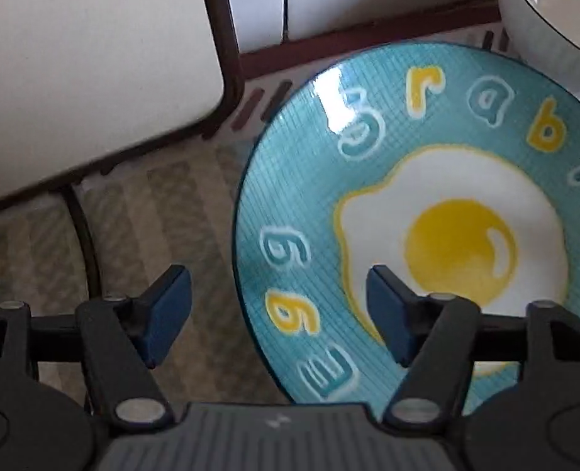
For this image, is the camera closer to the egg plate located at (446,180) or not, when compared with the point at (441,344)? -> no
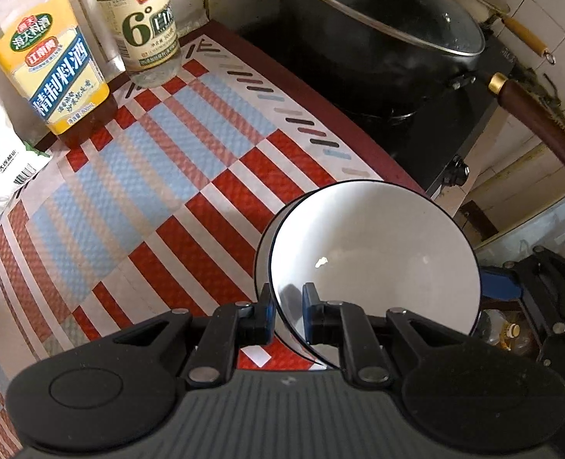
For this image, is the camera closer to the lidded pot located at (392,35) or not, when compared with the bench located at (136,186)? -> yes
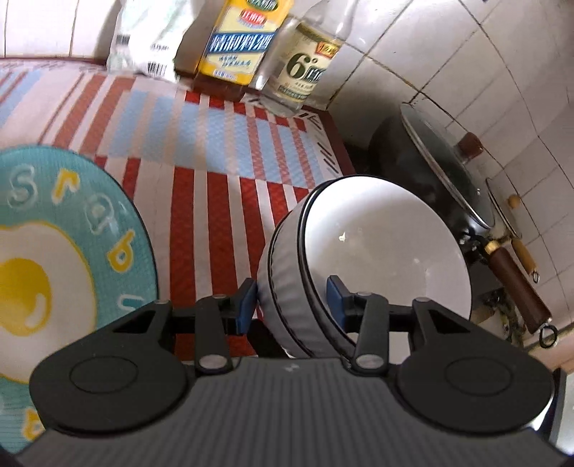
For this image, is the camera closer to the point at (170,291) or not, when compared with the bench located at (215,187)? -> yes
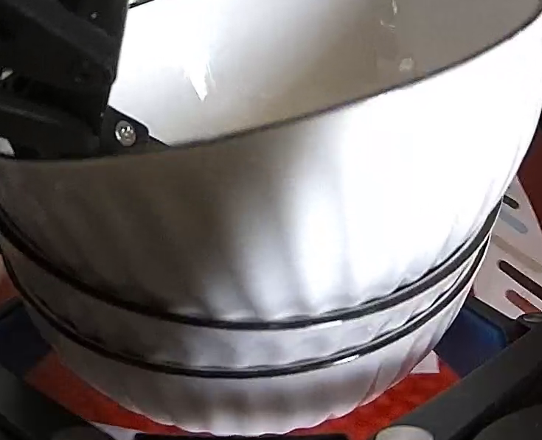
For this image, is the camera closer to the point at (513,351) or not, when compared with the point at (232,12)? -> yes
